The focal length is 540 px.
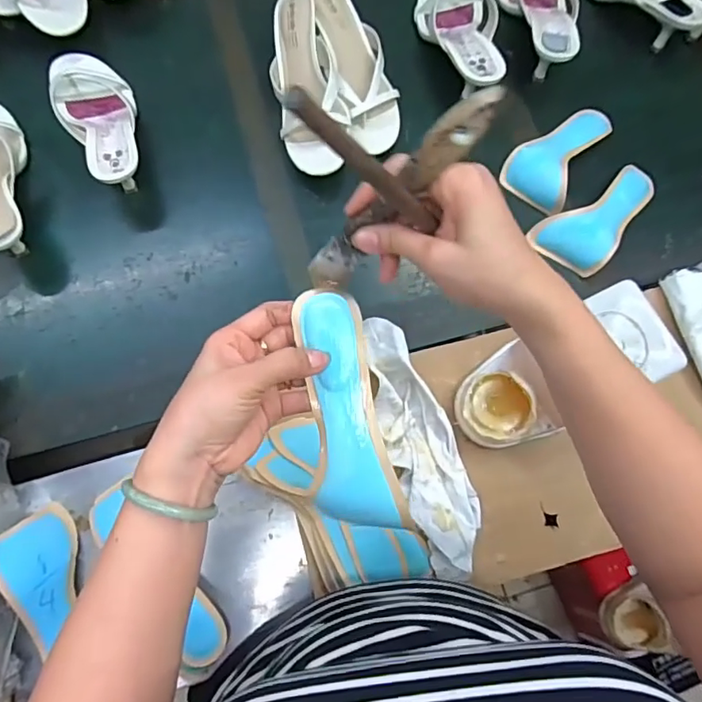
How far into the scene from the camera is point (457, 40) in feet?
2.331

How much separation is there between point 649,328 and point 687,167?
1.135 feet

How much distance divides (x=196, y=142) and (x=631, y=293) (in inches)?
21.48

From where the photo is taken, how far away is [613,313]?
1.671 ft

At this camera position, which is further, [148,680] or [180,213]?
[180,213]

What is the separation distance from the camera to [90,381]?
0.595 m

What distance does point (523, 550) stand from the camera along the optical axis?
542mm

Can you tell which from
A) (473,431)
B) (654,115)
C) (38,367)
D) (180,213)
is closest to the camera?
(473,431)

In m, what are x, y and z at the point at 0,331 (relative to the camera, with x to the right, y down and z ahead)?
(-0.402, -0.022, 0.616)

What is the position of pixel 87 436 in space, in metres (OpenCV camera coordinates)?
(-0.283, 0.092, 0.577)

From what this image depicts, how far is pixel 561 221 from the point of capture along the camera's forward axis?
64.2 centimetres

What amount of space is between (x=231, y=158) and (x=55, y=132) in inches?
9.07

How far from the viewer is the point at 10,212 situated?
595 millimetres

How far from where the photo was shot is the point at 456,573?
1.723ft

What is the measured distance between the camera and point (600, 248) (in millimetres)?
629

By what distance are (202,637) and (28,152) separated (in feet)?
2.023

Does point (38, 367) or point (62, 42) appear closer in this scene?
point (38, 367)

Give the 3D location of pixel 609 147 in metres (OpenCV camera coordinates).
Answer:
(0.337, -0.265, 0.705)

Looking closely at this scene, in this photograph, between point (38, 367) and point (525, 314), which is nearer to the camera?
point (525, 314)

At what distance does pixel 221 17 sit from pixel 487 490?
2.328 ft

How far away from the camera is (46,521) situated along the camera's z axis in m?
0.516

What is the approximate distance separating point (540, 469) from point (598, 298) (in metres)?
0.182

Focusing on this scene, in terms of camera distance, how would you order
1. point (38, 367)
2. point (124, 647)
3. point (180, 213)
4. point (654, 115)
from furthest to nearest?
point (654, 115), point (180, 213), point (38, 367), point (124, 647)
